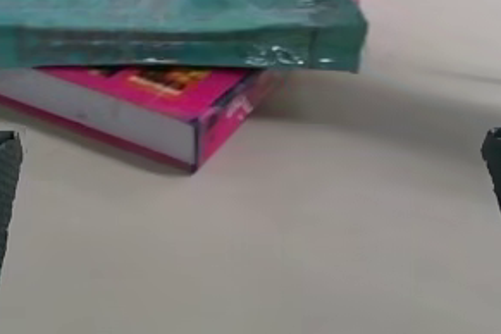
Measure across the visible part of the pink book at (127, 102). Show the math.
Physical span: about 4.0 cm
Endpoints: (126, 149), (128, 68)
Span in the image = sqrt((128 - 126)^2 + (149 - 68)^2) = 81 px
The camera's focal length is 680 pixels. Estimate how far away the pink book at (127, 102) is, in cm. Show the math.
Depth = focal length * physical span / span in the image = 680 * 4.0 / 81 = 33.6 cm
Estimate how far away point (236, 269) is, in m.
0.260
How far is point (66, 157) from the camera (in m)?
0.322
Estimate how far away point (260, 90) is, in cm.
36.1
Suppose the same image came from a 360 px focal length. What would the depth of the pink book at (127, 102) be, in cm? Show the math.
Depth = focal length * physical span / span in the image = 360 * 4.0 / 81 = 17.8 cm
